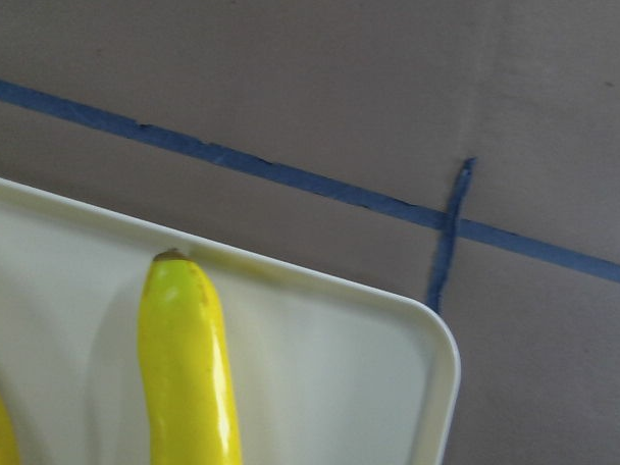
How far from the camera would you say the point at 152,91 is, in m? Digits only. 0.233
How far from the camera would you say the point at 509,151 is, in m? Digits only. 0.258
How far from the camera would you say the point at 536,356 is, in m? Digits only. 0.243
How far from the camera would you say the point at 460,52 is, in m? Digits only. 0.263
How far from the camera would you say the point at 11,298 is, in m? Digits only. 0.206
